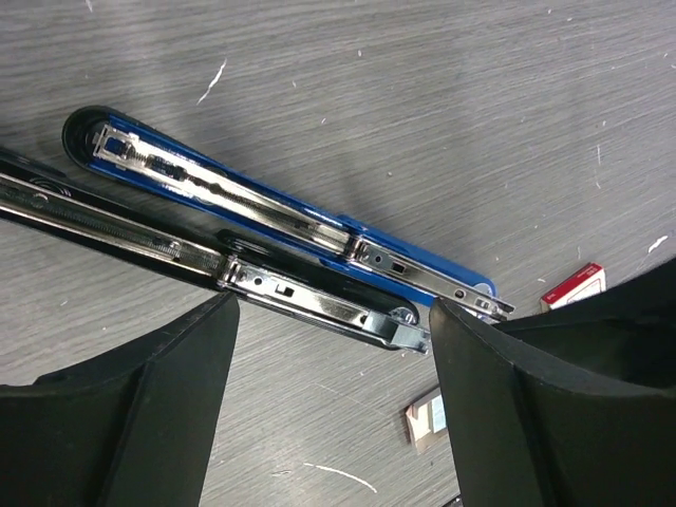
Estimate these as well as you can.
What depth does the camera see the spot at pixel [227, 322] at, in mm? 136 mm.
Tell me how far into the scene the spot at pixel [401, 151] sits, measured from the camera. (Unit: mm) 257 mm.
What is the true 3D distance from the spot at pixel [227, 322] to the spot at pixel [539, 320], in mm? 141 mm.
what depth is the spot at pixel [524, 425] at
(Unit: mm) 74 mm.
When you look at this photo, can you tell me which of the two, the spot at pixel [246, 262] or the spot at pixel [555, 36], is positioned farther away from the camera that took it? The spot at pixel [555, 36].
